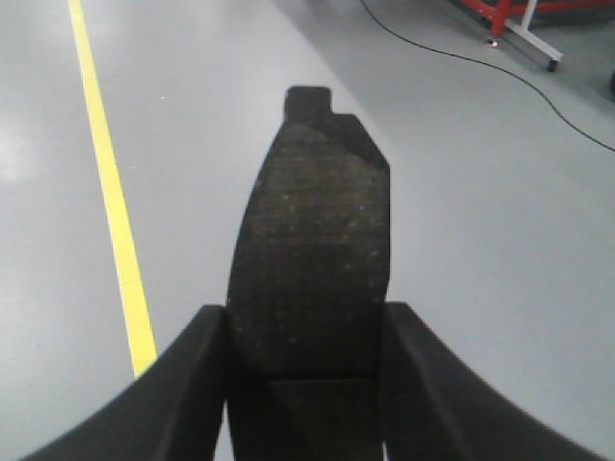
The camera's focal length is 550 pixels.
- Pixel column 20, row 111 or pixel column 54, row 376, which one's closer?
- That's pixel column 54, row 376.
- Pixel column 60, row 382 or pixel column 216, row 11, which one's closer?
- That's pixel column 60, row 382.
- Pixel column 403, row 334 or pixel column 131, row 328, which one's closer?
- That's pixel column 403, row 334.
- From where this photo was taken, how far away is pixel column 454, row 32?
- The camera is 275 cm from pixel column 454, row 32.
- Length of the straight line joining pixel column 403, row 334 and pixel column 131, row 328?
- Looks like 131 cm.
